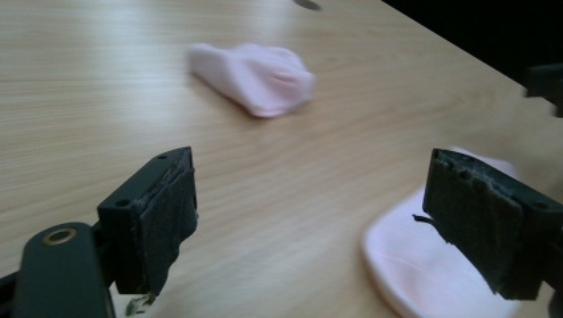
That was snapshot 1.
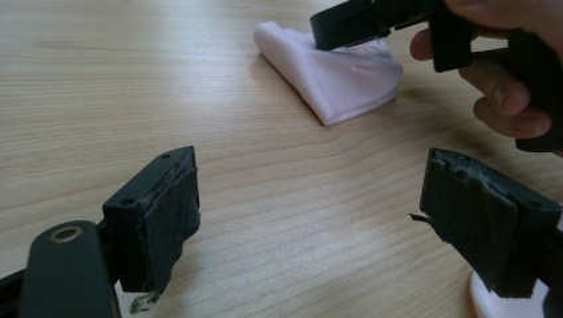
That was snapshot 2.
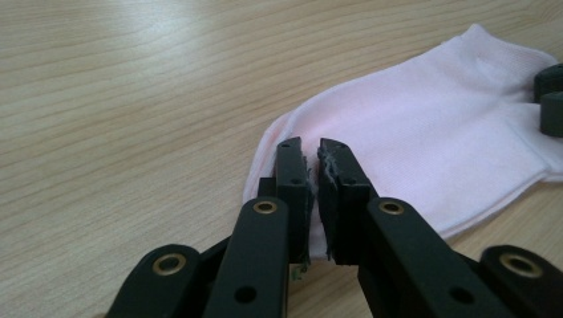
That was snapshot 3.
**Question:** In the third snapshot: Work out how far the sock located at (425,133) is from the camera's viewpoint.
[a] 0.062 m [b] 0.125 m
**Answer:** b

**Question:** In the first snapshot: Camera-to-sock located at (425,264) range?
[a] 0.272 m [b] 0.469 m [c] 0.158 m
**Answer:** c

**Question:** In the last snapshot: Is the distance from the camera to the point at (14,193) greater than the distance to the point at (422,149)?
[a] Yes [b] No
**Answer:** b

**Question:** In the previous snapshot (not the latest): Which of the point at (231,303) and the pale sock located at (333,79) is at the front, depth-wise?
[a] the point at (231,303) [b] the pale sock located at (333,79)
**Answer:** a

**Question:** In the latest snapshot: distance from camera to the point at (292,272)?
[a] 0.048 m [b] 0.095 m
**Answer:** b

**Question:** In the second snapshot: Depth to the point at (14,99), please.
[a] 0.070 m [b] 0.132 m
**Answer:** b

